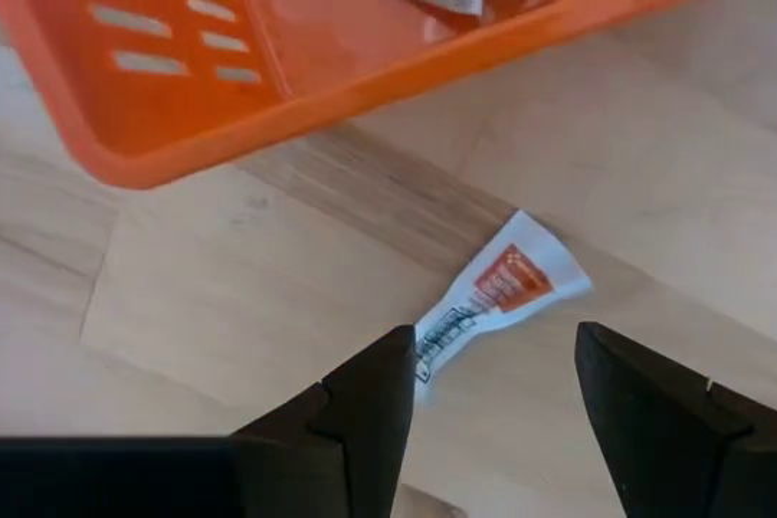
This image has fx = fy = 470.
(1) The orange bin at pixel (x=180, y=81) is the target. How far do I shift sideways and vertically to align? In cm, please. Just the number. Use signs: + is right and up.
Solution: [-6.0, +5.7]
(2) my fingertips and the white packet at pixel (x=523, y=274), less than 6 centimeters apart? Answer yes or no.
Solution: yes
